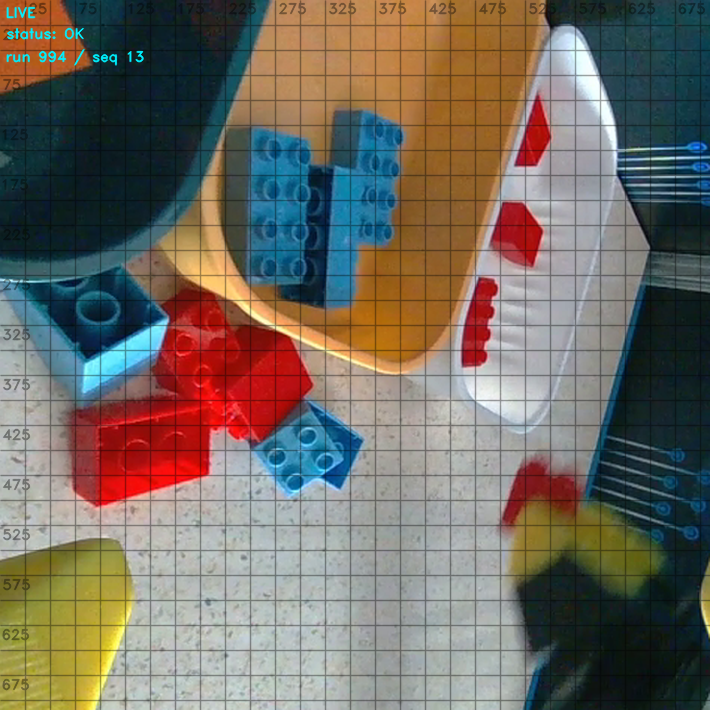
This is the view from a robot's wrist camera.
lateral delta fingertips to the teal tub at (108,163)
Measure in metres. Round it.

left by 0.10 m

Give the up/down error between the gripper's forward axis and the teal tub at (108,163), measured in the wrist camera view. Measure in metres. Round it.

up by 0.04 m

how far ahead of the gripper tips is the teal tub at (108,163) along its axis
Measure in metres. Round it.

0.12 m

